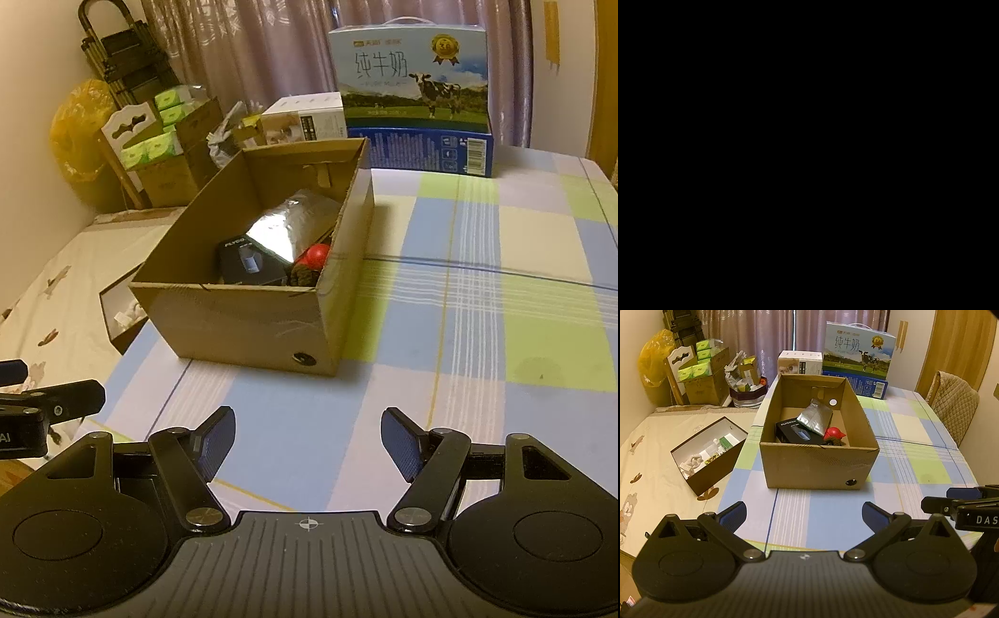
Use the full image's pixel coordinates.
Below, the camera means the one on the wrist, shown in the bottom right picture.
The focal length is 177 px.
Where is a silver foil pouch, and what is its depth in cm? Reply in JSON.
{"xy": [814, 417], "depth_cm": 45.2}
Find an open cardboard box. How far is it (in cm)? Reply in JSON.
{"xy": [816, 468], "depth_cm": 32.6}
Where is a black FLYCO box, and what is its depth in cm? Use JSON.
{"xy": [792, 433], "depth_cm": 43.4}
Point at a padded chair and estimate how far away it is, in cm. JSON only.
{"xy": [951, 404], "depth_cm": 72.9}
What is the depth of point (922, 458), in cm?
47.0
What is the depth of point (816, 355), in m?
0.658
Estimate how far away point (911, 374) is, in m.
0.837
